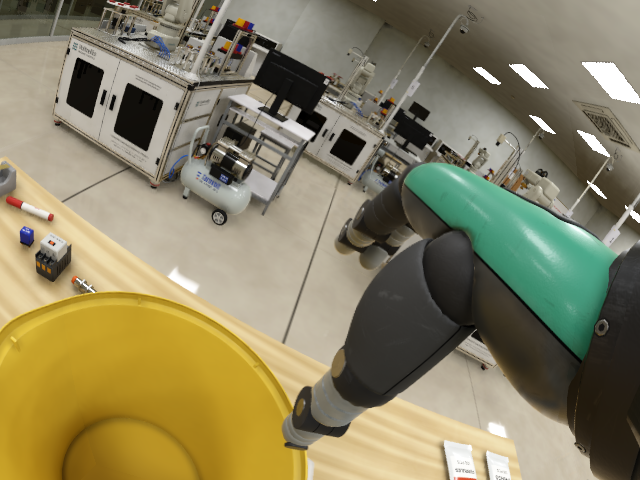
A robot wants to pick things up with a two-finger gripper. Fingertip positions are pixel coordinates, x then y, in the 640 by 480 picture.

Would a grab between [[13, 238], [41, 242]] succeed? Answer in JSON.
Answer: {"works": true}

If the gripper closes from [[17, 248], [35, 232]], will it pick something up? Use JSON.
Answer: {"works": true}

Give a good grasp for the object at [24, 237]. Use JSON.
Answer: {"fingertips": [[16, 240], [38, 239]]}

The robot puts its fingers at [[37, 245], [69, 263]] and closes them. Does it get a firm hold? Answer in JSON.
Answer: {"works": true}

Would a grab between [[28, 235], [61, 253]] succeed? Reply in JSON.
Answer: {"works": false, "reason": "finger_hits_object"}

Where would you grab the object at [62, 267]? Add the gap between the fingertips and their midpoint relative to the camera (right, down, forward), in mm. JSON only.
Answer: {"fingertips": [[37, 243], [70, 265]], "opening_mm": 89, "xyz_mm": [-496, 26, 477]}

